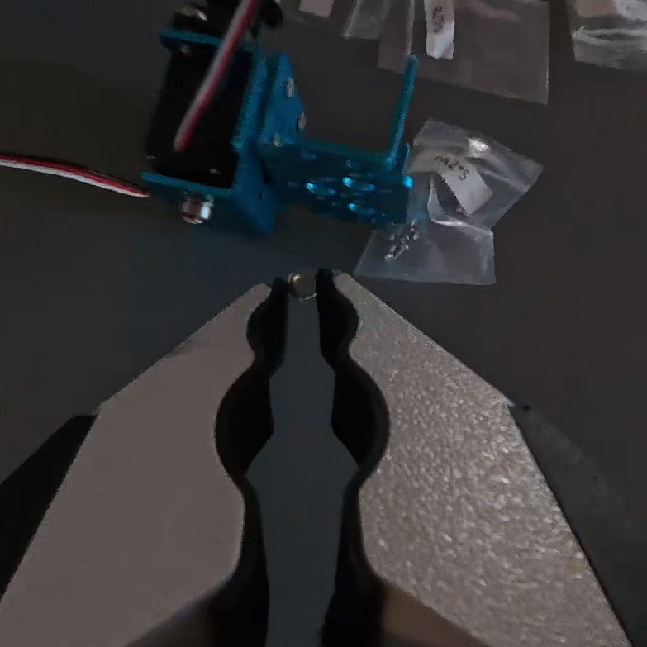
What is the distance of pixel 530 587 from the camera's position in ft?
0.23

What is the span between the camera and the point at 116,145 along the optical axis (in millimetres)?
198

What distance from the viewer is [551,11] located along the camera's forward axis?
0.24 metres

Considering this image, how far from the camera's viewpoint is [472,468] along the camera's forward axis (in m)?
0.09

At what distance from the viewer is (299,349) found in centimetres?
19.1

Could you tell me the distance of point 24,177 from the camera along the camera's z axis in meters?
0.19

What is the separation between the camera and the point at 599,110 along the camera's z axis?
0.776 feet
